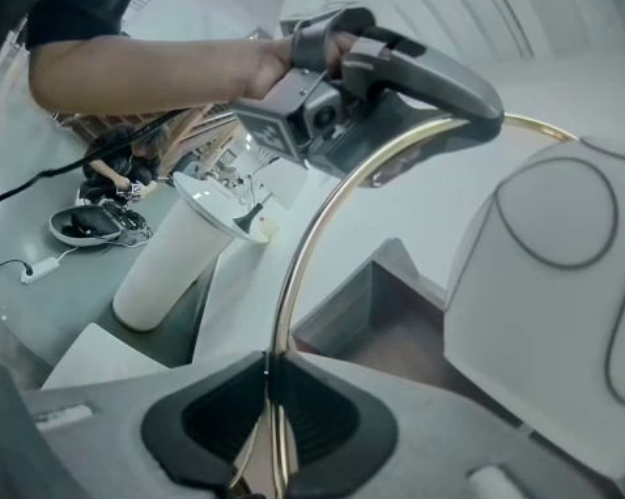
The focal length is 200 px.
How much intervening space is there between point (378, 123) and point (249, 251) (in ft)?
4.67

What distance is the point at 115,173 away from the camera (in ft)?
2.81

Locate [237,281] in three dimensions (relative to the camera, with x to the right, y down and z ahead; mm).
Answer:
(-484, 211, 1208)

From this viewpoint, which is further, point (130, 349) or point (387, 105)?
point (130, 349)

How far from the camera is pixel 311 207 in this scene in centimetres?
119.3

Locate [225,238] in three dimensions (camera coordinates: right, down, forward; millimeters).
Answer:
(-361, -48, 769)

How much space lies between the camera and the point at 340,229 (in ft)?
2.70

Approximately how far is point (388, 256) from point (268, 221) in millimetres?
1042

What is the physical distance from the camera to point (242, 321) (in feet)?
2.75

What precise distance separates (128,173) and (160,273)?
90.4 centimetres

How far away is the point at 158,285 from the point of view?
706mm

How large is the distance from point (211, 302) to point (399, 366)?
51.18 inches

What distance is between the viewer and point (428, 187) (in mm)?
621

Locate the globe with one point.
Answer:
(589,298)

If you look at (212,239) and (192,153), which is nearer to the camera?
(212,239)

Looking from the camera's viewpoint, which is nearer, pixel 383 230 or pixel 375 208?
pixel 383 230

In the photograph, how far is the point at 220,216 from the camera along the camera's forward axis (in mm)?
698

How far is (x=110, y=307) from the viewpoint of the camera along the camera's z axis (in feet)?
2.12
